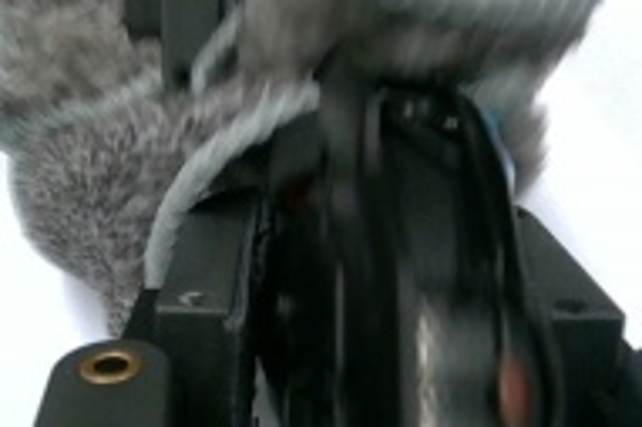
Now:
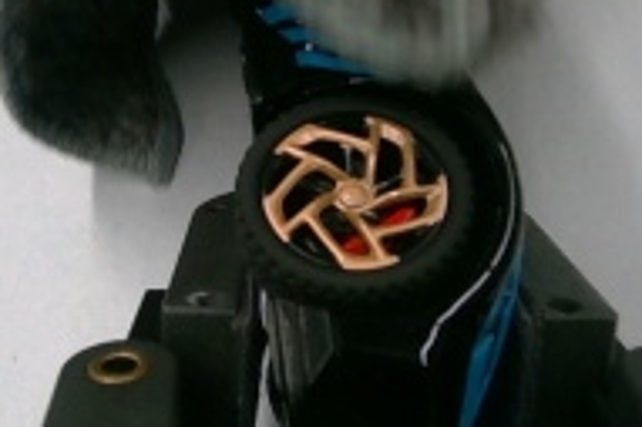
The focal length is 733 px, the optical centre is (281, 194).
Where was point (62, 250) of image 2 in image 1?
hidden
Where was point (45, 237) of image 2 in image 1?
hidden
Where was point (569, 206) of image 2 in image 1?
hidden
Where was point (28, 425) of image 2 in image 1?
out of view
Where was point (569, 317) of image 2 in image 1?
on the gripper
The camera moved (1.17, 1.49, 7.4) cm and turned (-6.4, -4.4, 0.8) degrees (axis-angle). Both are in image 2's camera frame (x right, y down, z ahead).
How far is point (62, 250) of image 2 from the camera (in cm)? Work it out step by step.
Same point in image 1: hidden, so can't triangulate
Depth ≈ 14.1 cm
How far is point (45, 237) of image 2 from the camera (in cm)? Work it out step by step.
Same point in image 1: hidden, so can't triangulate
Depth ≈ 14.3 cm
